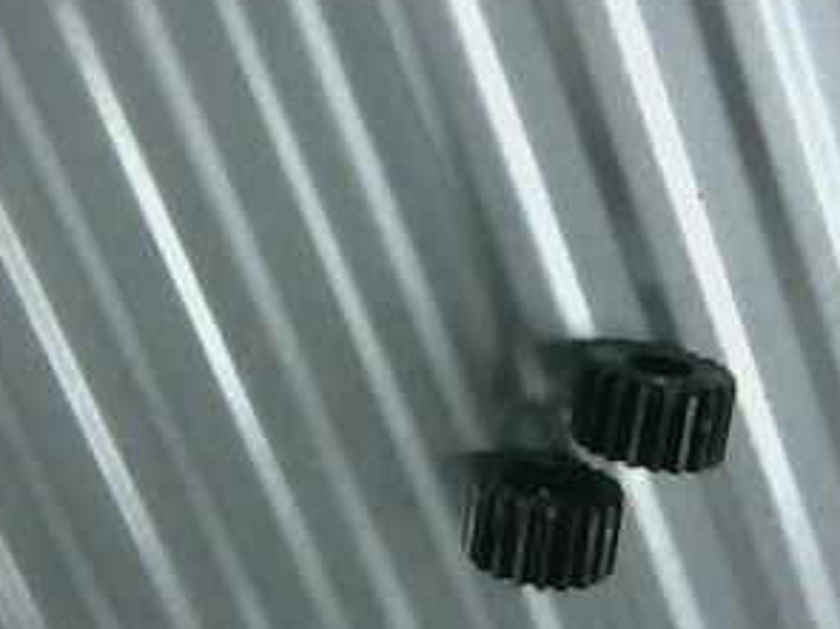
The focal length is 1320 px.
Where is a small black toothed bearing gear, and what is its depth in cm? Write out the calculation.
Position in the image: (650, 405)
Edge pixels: (575, 393), (729, 418)
Size in pixels = √((729 − 575)² + (418 − 393)²) = 156 px
Actual size ≈ 2.1 cm
Distance from the camera = focal length × actual size / size in pixels = 1320 × 2.1 / 156 = 17.8 cm
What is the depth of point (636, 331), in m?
0.194
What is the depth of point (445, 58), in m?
0.184
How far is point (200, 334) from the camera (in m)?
0.189
